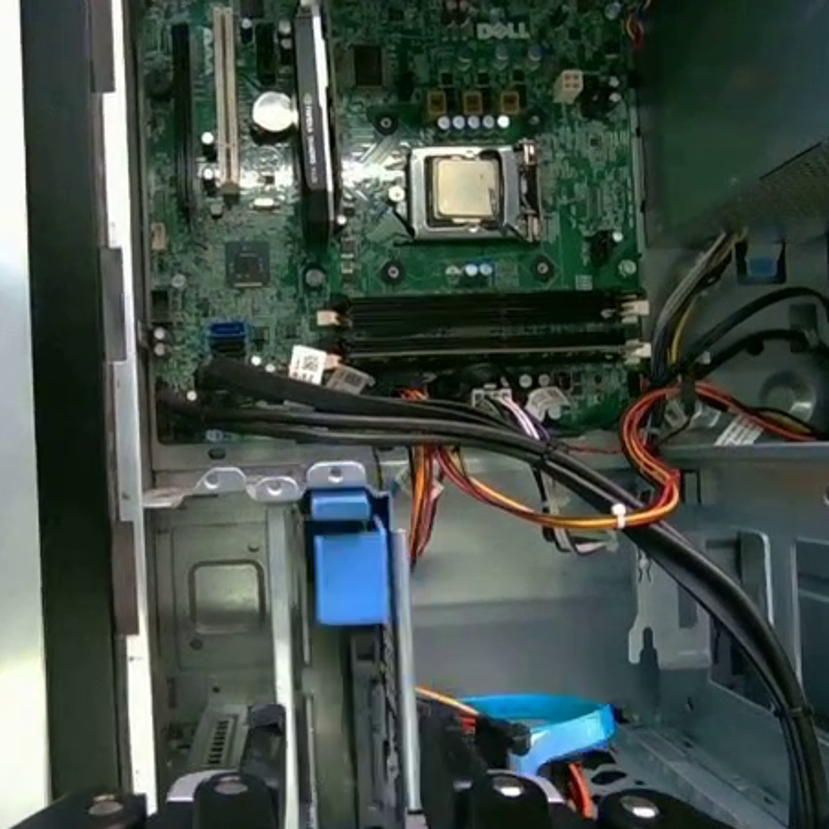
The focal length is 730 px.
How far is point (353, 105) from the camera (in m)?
0.357
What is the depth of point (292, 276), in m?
0.353
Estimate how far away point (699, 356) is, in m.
0.357
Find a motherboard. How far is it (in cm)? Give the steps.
Location: (393, 184)
Endpoints: (147, 216), (637, 216)
Apparent span = 637 - 147 = 490 px
True span ≈ 24.4 cm
Distance from the camera = focal length × true span / apparent span = 730 × 24.4 / 490 = 36.4 cm
